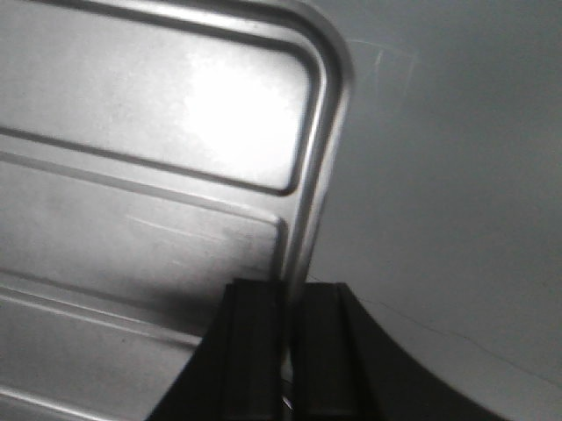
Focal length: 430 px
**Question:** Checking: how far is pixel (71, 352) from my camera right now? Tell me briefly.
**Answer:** Pixel (71, 352) sits 12.8 centimetres from the camera.

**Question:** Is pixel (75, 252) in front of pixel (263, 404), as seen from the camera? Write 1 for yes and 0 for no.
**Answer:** 0

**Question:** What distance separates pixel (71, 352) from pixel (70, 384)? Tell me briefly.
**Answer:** The distance separating pixel (71, 352) and pixel (70, 384) is roughly 1.3 centimetres.

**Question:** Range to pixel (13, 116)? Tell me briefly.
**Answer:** The distance from the camera to pixel (13, 116) is 11.5 centimetres.

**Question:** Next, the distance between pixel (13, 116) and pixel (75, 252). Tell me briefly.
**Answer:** The 3D distance between pixel (13, 116) and pixel (75, 252) comes to 3.9 centimetres.

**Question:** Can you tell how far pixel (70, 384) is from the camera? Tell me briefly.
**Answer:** The depth at pixel (70, 384) is 13.4 centimetres.

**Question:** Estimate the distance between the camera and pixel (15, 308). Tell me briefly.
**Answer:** The camera's distance to pixel (15, 308) comes out to 13.3 centimetres.

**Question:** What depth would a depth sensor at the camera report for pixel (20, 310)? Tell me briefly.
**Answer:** The distance from the camera to pixel (20, 310) is 13.1 centimetres.

